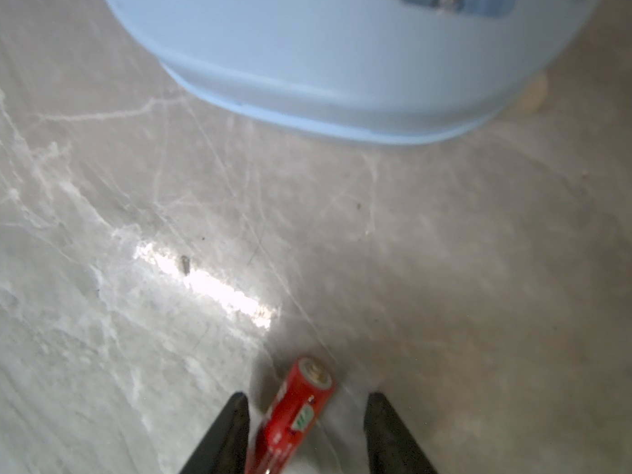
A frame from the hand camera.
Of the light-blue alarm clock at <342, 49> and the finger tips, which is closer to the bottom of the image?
the finger tips
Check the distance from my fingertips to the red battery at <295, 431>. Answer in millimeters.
6
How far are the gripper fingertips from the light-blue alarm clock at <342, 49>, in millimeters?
91
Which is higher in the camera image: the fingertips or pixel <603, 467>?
the fingertips
